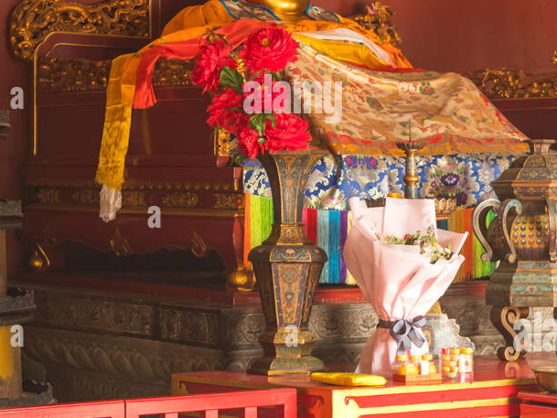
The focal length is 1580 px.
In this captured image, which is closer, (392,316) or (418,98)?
(392,316)

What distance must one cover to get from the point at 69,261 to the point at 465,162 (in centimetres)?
160

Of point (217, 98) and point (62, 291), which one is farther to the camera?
point (62, 291)

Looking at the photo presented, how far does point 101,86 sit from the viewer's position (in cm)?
566

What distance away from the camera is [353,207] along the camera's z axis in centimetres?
397

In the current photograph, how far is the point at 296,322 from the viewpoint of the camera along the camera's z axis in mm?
3931

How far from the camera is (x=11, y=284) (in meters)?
5.65

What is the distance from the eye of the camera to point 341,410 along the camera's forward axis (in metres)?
3.50

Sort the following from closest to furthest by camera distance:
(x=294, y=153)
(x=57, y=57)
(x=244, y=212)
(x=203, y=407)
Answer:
(x=203, y=407) < (x=294, y=153) < (x=244, y=212) < (x=57, y=57)

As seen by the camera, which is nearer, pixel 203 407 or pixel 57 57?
pixel 203 407

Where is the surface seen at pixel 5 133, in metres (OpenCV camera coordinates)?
(-0.74, -0.20, 4.26)

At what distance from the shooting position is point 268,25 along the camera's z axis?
5696mm

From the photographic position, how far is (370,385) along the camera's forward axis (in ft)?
11.8

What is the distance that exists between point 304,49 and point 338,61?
0.14m

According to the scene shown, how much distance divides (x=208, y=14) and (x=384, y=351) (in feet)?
7.97

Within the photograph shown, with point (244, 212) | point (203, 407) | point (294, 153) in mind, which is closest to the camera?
point (203, 407)

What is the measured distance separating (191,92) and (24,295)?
44.0 inches

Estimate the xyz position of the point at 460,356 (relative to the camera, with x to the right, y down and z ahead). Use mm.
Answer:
(431, 348, 3761)

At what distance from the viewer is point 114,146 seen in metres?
5.32

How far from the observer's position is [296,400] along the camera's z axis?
3533 mm

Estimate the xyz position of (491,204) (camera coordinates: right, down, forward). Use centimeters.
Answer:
(57, -1, 425)

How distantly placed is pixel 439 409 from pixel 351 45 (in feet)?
8.31

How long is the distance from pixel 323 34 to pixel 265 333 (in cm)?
218
